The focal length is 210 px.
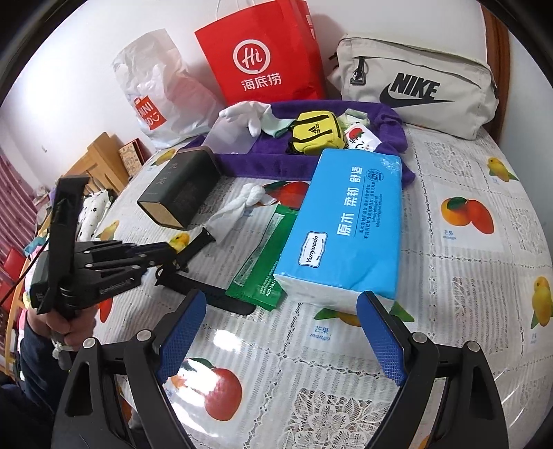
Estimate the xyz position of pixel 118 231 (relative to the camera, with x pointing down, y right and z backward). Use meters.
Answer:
(-0.007, -0.338, -0.347)

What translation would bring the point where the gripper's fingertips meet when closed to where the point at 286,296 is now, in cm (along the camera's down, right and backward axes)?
(2.1, 0.4, -6.4)

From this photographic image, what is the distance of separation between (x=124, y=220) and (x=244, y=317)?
0.36 m

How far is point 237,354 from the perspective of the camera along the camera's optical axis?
0.17m

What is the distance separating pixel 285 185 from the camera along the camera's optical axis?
285 millimetres

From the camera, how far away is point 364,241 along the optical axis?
0.14 m

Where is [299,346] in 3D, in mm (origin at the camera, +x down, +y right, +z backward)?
(94, 16, -162)

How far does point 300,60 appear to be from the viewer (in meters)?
0.31

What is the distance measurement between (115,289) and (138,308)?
0.11 meters

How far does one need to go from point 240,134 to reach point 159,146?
330 millimetres

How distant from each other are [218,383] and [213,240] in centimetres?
17.0

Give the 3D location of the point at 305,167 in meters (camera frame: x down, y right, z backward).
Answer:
(-0.086, 0.031, -0.262)

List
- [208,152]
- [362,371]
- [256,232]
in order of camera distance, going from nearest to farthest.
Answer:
[362,371] → [256,232] → [208,152]

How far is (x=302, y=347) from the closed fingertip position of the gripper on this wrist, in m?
0.07

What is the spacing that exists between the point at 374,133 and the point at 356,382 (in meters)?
0.32

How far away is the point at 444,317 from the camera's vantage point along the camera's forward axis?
0.14m

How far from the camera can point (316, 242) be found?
15.1 centimetres

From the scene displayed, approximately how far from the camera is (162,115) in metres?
0.40

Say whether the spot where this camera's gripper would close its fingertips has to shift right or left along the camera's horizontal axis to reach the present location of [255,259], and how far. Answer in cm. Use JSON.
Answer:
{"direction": "left", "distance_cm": 2.8}

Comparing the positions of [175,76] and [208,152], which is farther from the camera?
[175,76]

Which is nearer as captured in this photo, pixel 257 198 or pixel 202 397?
pixel 202 397

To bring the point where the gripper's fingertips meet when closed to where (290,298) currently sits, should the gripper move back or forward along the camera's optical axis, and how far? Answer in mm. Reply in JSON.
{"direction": "forward", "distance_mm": 59}

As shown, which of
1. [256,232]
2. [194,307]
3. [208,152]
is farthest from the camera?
[208,152]

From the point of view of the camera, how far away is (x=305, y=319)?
0.17m

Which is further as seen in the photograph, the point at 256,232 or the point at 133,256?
the point at 256,232

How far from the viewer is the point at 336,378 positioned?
13.8cm

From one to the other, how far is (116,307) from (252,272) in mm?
229
